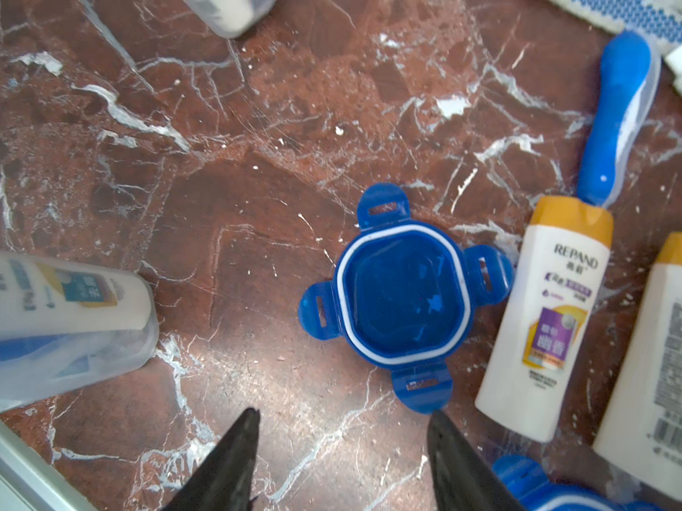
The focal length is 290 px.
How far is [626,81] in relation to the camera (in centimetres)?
16.9

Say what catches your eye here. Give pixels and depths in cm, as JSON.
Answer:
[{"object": "loose toothbrush", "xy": [619, 123], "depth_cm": 16.7}, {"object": "inner bottle", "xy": [51, 292], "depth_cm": 14.0}, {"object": "inner toothbrush", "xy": [20, 352], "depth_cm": 12.1}, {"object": "blue lid", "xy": [406, 288], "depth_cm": 18.2}]

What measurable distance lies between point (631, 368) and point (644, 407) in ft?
0.06

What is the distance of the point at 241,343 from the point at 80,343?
82mm

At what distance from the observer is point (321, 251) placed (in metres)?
0.19

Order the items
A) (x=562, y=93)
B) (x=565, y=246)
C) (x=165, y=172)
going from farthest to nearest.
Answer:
1. (x=165, y=172)
2. (x=562, y=93)
3. (x=565, y=246)

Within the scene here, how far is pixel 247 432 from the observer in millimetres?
82

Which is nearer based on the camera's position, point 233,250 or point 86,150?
point 233,250

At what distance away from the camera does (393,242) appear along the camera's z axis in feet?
0.60

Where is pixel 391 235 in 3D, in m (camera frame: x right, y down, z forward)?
(0.032, -0.012, 0.181)

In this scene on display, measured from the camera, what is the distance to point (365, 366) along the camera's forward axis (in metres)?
0.18

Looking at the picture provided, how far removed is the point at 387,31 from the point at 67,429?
1.143 ft

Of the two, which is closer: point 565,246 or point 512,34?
point 565,246

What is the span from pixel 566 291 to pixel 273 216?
6.99 inches

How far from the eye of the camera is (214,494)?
0.206 feet

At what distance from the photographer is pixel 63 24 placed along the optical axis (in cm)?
25.3

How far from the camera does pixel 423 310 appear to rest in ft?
0.59

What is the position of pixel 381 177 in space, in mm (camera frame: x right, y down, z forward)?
(28, -49, 196)
